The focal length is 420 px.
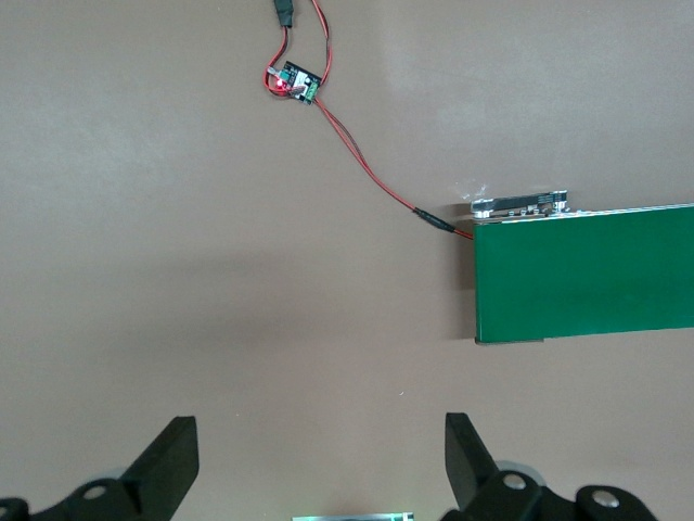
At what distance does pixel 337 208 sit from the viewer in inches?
22.06

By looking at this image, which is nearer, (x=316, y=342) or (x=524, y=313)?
(x=524, y=313)

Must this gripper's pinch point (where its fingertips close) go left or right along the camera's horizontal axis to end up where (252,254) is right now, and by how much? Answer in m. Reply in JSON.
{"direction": "left", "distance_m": 0.125}

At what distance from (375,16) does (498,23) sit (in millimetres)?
148

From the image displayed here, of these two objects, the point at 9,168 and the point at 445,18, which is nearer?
the point at 445,18

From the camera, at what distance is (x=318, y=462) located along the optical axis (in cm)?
64.8

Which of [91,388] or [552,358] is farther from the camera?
[91,388]

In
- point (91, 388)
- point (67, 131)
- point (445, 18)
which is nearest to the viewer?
point (445, 18)

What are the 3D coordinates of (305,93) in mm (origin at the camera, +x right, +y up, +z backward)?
(-56, 212, -519)

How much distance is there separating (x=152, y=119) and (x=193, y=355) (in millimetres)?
331

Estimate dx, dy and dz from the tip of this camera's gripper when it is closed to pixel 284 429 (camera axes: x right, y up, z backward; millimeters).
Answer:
(-90, -187, -473)

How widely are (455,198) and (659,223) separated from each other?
0.761 ft

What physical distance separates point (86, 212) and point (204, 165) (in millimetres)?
182

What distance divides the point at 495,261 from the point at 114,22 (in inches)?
21.76

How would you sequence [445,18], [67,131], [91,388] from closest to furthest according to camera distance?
1. [445,18]
2. [67,131]
3. [91,388]

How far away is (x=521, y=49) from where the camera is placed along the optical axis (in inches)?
20.01

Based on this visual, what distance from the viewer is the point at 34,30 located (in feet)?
1.718

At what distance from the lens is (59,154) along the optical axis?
557 mm

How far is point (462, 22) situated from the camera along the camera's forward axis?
504mm

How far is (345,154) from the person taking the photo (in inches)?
21.43

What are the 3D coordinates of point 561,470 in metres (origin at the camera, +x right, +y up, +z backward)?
(0.321, -0.312, -0.634)

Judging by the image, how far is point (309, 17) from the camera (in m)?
0.509

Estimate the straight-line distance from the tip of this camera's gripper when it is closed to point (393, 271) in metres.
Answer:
0.421

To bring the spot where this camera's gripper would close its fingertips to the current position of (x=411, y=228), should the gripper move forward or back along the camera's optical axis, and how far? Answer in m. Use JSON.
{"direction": "forward", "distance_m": 0.398}

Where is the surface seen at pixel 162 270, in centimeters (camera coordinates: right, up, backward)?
(-26.5, -0.8, -58.9)

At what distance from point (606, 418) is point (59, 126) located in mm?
866

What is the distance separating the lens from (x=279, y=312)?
0.595 m
